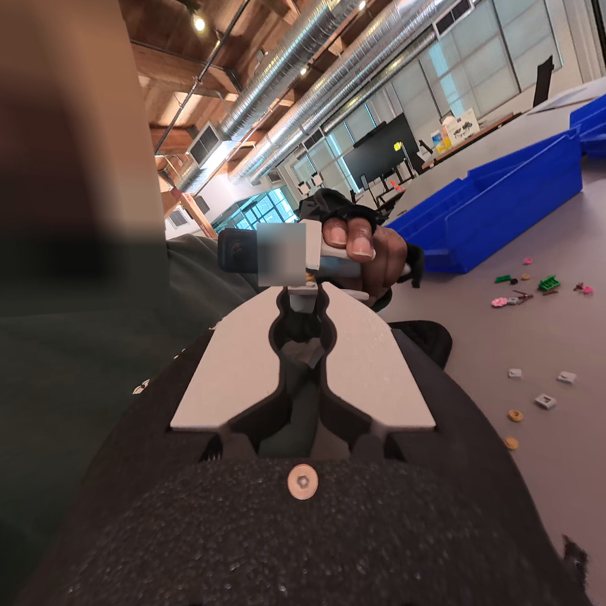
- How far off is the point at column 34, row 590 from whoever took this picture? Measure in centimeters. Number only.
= 4.0
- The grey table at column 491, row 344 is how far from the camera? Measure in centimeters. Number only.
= 26.3
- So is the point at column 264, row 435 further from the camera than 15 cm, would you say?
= No
